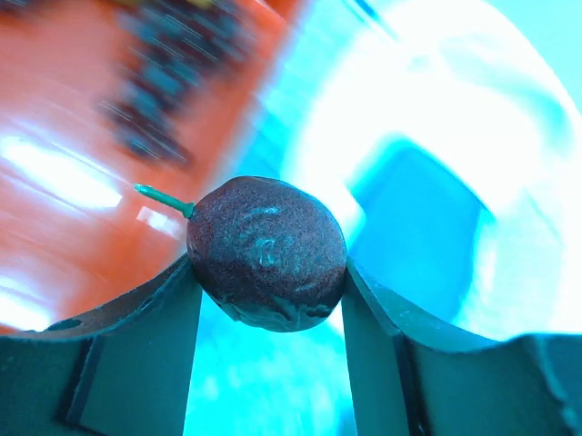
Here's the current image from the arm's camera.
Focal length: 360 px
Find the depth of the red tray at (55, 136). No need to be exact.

29 centimetres

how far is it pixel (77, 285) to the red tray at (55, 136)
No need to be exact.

12 centimetres

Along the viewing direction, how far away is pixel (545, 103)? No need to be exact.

34 centimetres

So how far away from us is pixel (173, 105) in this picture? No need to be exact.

33 centimetres

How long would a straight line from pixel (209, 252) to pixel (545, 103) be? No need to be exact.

37 centimetres

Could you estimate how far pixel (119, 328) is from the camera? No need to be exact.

7 centimetres

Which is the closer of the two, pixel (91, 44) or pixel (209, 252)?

pixel (209, 252)

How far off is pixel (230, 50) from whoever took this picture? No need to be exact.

35 centimetres

